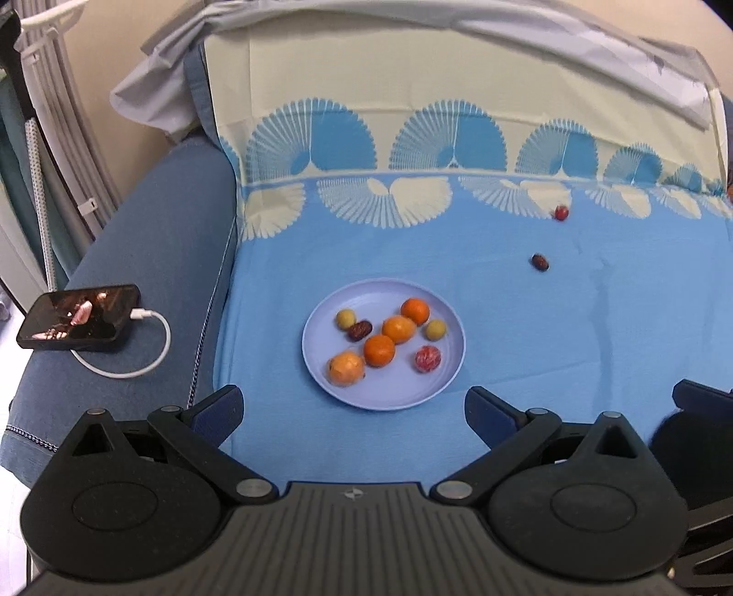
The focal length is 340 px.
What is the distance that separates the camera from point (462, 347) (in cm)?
39.2

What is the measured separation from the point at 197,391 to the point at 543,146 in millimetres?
841

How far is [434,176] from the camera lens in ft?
2.23

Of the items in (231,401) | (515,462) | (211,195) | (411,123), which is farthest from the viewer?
(411,123)

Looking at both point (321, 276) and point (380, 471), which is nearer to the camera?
point (380, 471)

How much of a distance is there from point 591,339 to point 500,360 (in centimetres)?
15.5

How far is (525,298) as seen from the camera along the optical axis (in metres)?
0.47

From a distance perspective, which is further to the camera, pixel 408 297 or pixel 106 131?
pixel 106 131

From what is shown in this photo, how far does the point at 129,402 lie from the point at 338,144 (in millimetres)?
583

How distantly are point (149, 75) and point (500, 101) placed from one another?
73.2 cm

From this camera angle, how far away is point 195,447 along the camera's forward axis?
0.07m

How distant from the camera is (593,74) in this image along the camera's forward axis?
529mm

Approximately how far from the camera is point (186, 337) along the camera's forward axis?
360 mm

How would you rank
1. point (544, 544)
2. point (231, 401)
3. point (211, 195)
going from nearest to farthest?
point (544, 544), point (231, 401), point (211, 195)

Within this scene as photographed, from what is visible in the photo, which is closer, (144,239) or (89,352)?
(89,352)

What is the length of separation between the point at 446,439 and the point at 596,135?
824 mm

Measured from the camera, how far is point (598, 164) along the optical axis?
676 mm

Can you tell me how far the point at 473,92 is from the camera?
22.97 inches

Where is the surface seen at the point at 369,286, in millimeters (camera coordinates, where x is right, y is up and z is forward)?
(17, 26, 474)

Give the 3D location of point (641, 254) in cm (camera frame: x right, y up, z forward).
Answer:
(58.1, 10.4, 51.0)

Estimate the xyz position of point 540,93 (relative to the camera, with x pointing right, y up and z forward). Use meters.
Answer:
(0.416, 0.480, 0.577)

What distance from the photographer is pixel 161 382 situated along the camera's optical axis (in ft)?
0.95

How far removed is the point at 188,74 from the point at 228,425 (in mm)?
706
